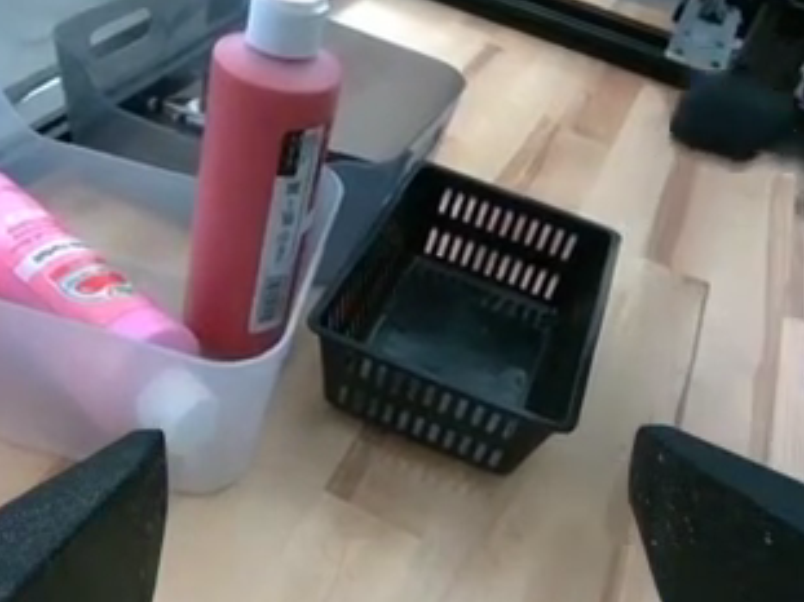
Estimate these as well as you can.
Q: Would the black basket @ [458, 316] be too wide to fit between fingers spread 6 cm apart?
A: Yep.
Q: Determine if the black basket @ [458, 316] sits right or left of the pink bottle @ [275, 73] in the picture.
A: right
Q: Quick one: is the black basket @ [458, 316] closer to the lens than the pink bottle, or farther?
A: farther
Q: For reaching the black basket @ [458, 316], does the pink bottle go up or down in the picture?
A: down
